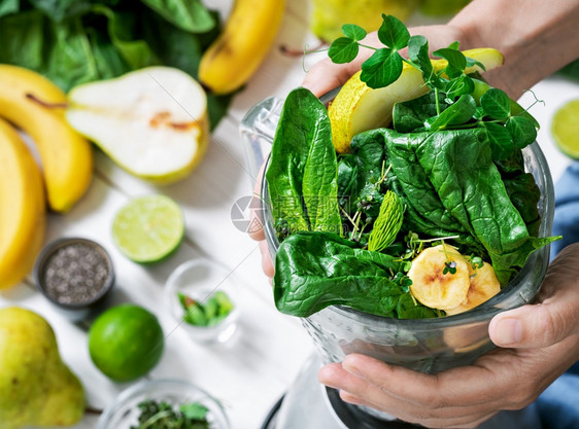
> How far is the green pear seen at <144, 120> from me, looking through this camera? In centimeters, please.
82.6 centimeters
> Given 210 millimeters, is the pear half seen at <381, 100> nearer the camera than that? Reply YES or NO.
NO
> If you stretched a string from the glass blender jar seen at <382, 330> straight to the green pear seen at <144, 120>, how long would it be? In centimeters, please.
42.6 centimeters
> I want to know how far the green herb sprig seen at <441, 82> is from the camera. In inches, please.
17.4 inches
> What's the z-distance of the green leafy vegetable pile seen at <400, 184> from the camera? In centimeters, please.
44.7 centimeters
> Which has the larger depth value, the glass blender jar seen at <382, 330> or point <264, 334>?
point <264, 334>
